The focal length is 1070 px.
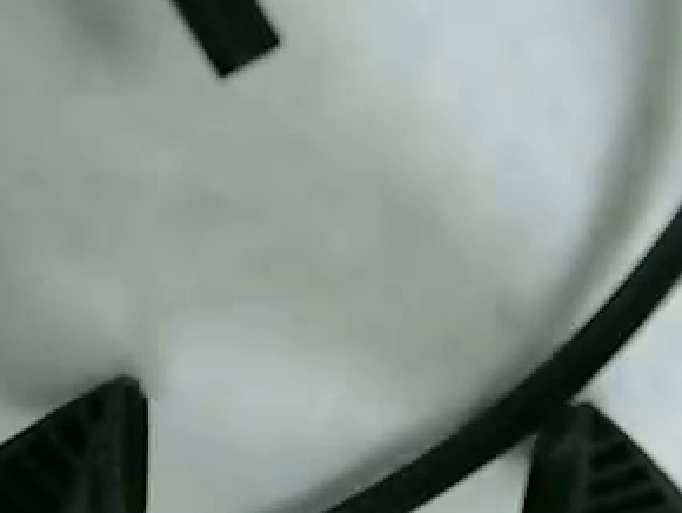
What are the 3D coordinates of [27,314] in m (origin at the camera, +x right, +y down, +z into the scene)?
(-0.032, 0.006, 0.107)

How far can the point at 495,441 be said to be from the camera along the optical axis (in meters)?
0.115

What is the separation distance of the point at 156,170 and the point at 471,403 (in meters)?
0.042

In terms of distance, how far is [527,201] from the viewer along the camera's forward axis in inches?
3.93

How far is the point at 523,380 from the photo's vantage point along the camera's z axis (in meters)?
0.113

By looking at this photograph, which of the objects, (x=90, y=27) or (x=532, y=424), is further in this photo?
(x=532, y=424)

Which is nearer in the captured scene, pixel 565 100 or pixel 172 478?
pixel 565 100

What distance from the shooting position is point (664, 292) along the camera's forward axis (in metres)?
0.103

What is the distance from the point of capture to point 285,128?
3.72 inches

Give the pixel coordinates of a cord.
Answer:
[666, 262]

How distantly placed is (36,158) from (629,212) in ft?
0.177

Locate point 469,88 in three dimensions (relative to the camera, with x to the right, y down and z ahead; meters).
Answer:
(0.011, -0.014, 0.093)

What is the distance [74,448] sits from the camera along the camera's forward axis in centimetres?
10.7

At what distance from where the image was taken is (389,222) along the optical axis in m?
0.101

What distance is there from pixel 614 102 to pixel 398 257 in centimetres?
2.3

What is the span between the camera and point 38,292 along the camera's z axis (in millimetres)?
105
